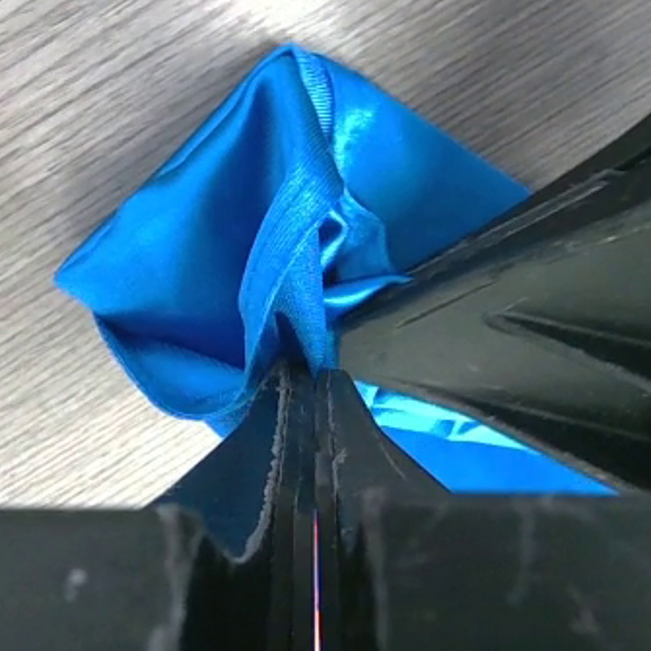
How wide should I open the fingers to get around the blue cloth at (311, 191)? Report lengths in m. Leave out the unit.
0.047
Estimate depth: the blue cloth at (311, 191). Report lengths in m. Leave out the unit.
0.135
